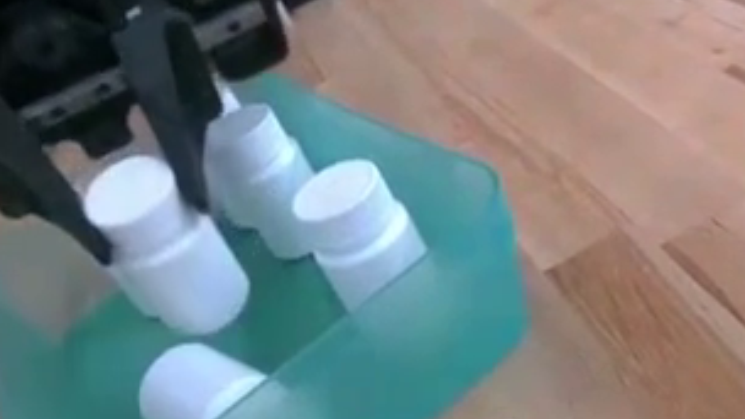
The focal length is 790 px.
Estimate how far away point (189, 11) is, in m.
0.33
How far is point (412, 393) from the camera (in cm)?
27.7
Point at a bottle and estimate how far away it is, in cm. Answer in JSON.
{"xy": [359, 229], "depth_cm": 28.6}
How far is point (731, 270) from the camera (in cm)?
29.3
